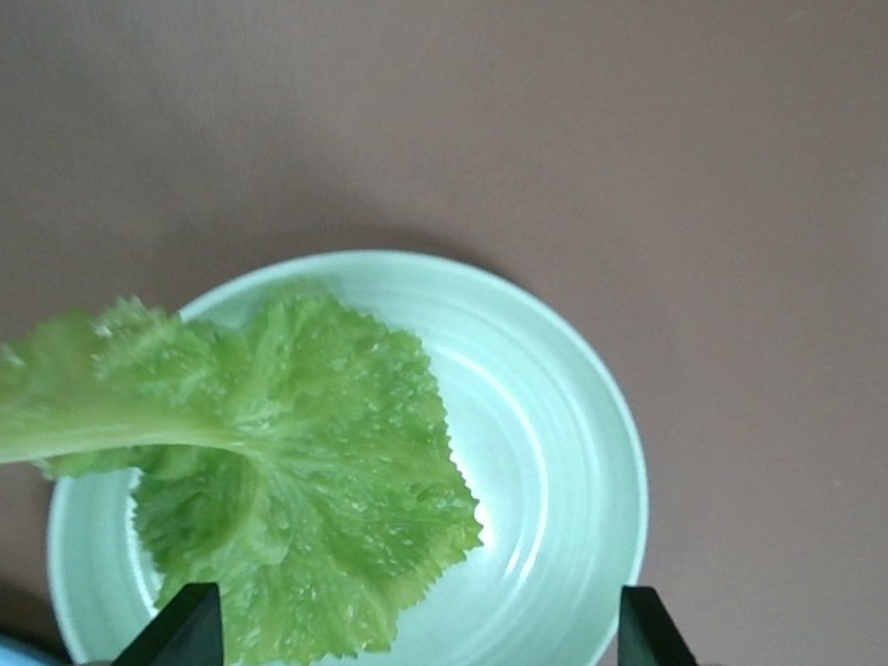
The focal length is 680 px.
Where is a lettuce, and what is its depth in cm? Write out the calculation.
Position in the image: (285, 438)
Edges: (35, 329), (444, 570)
Size in the image = √((444 - 35)² + (570 - 329)²) = 475 px
Real size ≈ 15.0 cm
Distance = focal length × real size / size in the image = 680 × 15.0 / 475 = 21.5 cm
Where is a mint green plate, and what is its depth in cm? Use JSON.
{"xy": [501, 640], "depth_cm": 26.4}
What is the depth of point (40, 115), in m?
0.20
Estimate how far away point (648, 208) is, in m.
0.26
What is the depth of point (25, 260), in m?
0.21
